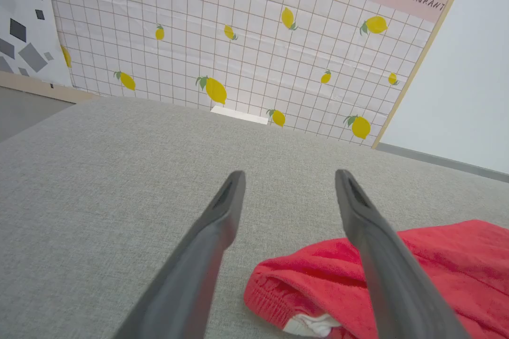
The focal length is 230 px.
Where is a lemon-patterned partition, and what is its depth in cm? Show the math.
Position in the image: (262, 56)
Opposite edges: (70, 73), (411, 73)
Size in the image = 411 − 70 = 341 px
Real size ≈ 130.1 cm
Distance from the camera = focal length × real size / size in the image = 230 × 130.1 / 341 = 87.8 cm
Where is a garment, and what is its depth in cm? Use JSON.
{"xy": [474, 263], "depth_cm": 20.9}
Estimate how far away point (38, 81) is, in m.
0.906
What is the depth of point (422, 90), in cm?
100.3
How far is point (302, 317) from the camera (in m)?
0.158
